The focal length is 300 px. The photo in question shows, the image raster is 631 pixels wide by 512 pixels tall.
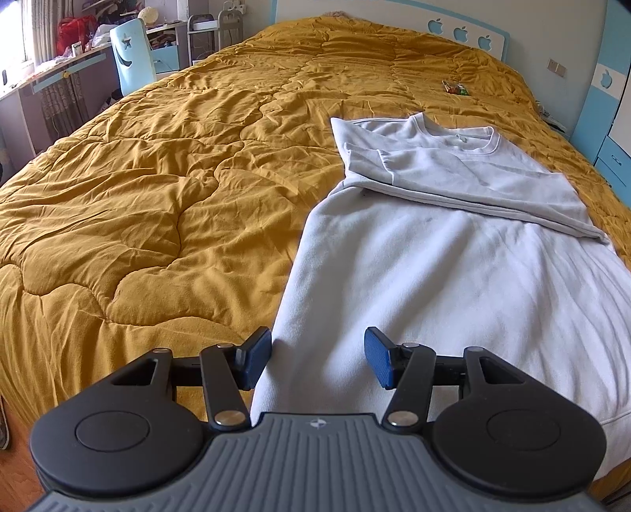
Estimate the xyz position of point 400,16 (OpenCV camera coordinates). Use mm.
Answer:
(517, -1530, 1287)

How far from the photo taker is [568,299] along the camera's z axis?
217 mm

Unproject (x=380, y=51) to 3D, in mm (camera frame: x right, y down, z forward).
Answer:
(323, -1084, 1201)

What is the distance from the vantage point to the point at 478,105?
88.3 cm

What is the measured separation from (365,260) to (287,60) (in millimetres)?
1157

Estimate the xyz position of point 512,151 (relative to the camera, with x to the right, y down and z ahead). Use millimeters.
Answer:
(421, -242, 500)

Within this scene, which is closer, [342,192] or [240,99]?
[342,192]

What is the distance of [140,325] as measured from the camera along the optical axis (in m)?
0.170

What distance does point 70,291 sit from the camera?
169 millimetres

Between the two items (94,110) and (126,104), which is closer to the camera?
(126,104)

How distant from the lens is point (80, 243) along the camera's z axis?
0.695 ft

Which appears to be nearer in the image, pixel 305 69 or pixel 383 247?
pixel 383 247

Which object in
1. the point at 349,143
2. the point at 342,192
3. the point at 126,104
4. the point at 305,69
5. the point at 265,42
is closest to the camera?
the point at 342,192

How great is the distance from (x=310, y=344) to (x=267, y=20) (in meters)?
2.076

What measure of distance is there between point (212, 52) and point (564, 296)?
196.1cm

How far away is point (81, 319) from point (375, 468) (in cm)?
20.4

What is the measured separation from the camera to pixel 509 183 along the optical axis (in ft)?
1.262

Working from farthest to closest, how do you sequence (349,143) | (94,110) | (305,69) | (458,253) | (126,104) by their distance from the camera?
(94,110), (305,69), (126,104), (349,143), (458,253)

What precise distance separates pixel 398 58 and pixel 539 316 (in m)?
1.520

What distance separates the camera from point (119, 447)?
0.042 metres

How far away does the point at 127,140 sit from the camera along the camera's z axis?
0.393 meters

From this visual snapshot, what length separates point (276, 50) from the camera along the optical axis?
1107 millimetres

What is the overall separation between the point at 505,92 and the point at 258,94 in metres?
1.345
